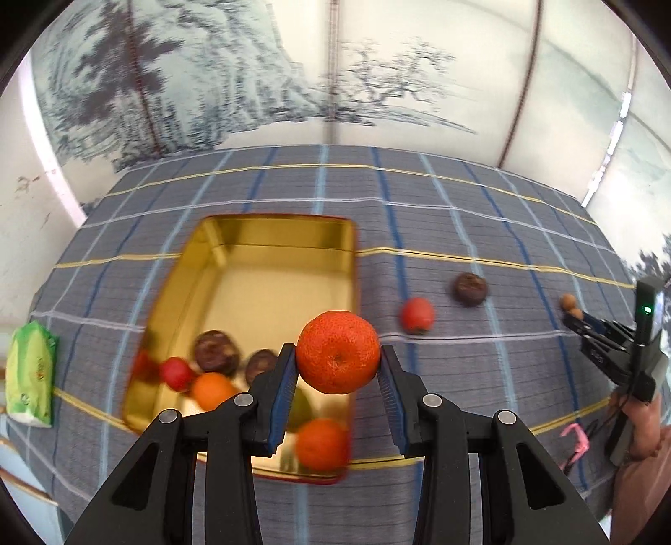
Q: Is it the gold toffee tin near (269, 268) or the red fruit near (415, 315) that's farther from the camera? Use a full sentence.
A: Comparing the gold toffee tin near (269, 268) with the red fruit near (415, 315), the object at greater depth is the gold toffee tin.
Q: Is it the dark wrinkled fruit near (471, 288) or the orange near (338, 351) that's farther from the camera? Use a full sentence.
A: Comparing the dark wrinkled fruit near (471, 288) with the orange near (338, 351), the object at greater depth is the dark wrinkled fruit.
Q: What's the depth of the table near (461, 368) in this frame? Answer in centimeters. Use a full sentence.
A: The table near (461, 368) appears at a camera distance of 21.3cm.
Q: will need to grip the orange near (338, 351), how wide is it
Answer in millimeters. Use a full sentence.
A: A gripper closing on the orange near (338, 351) needs an opening of about 37mm.
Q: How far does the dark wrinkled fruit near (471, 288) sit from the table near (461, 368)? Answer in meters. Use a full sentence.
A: From the table near (461, 368) to the dark wrinkled fruit near (471, 288) it is 0.084m.
